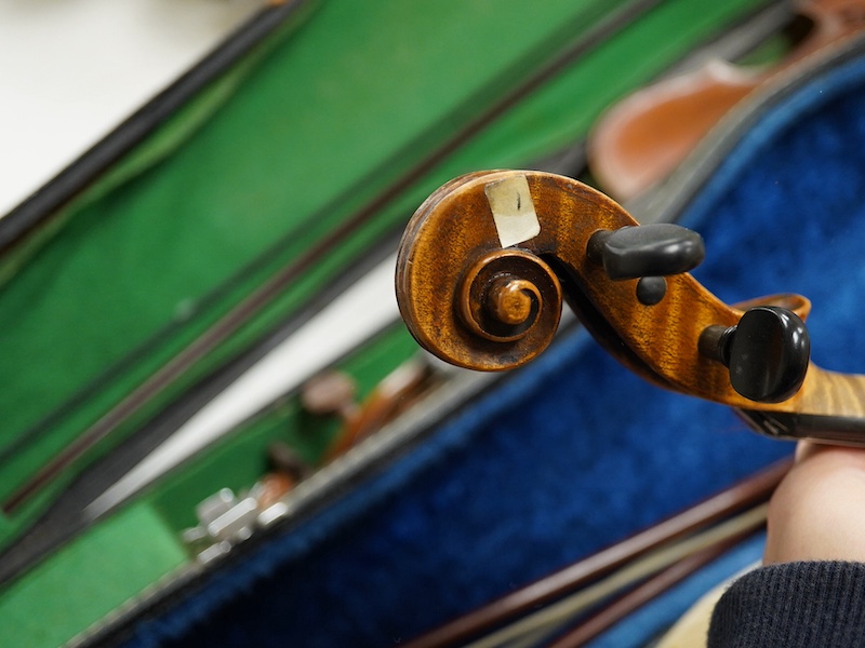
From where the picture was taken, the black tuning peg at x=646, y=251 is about 24.6 centimeters away.
